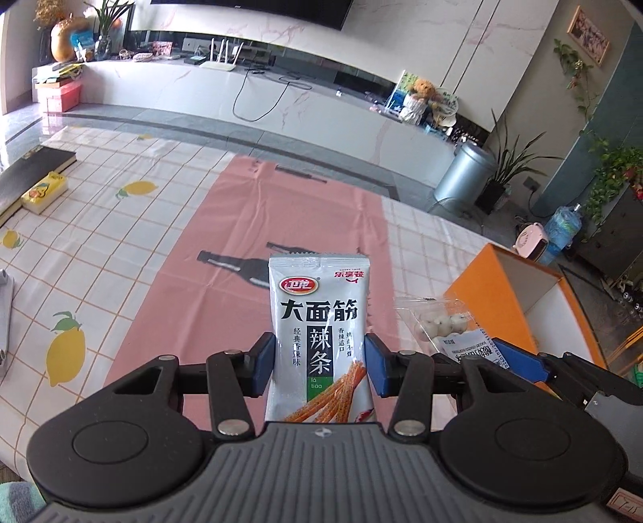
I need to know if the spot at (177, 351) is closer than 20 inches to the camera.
yes
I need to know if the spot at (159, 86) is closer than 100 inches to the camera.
yes
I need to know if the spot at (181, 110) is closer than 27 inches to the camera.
no
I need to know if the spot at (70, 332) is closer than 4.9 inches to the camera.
no
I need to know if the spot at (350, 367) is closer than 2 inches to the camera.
no
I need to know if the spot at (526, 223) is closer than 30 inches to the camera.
no
